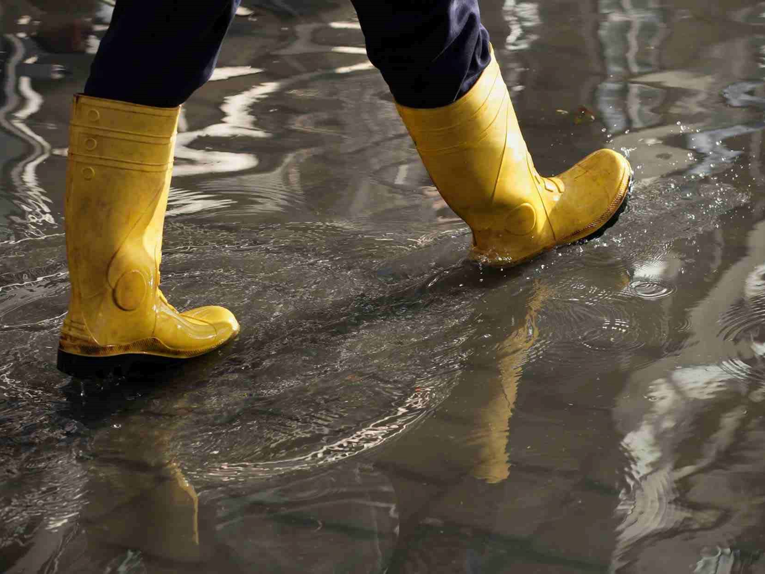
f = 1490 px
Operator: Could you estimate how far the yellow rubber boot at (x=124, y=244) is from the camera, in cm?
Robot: about 209.4 cm
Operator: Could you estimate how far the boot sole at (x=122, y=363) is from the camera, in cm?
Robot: about 213.5 cm
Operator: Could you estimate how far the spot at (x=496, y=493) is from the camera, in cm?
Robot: about 186.9 cm
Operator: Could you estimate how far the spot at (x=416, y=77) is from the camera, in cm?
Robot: about 223.1 cm
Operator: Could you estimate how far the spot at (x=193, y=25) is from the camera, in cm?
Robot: about 201.1 cm
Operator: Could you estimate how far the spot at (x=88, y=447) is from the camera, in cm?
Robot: about 197.3 cm
